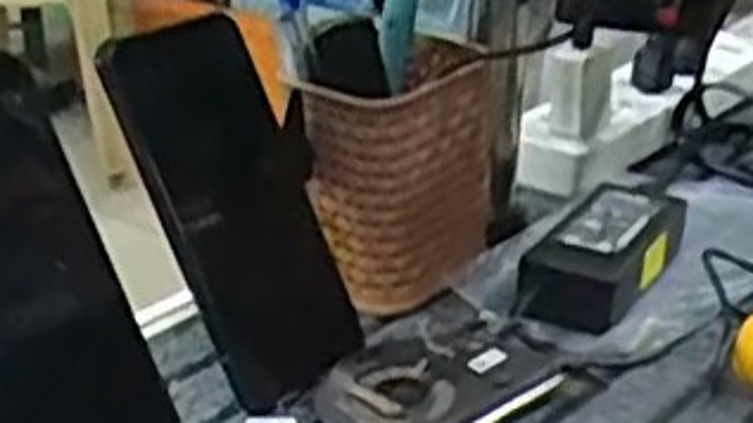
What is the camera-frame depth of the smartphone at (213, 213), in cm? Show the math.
Edges: (165, 26), (317, 380)
Real size across the line of sight ~ 16.0 cm
Size in pixels = sqrt((317 - 165)**2 + (380 - 26)**2) = 385 px
Focal length ~ 1360 px
Depth = focal length * real size / size in pixels = 1360 * 16.0 / 385 = 56.5 cm
